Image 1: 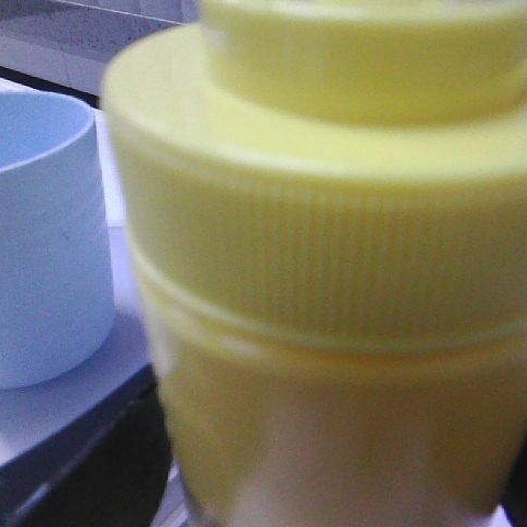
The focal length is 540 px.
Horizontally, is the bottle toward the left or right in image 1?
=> right
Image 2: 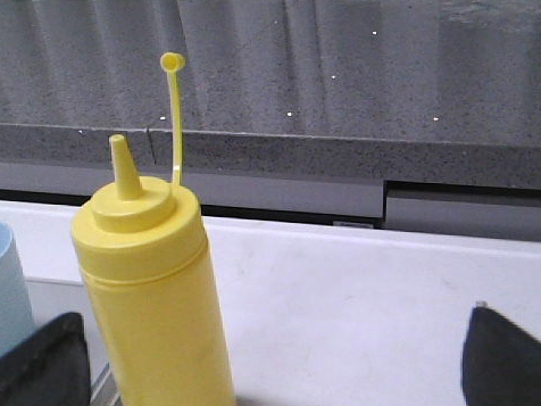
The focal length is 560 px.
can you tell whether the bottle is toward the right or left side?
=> left
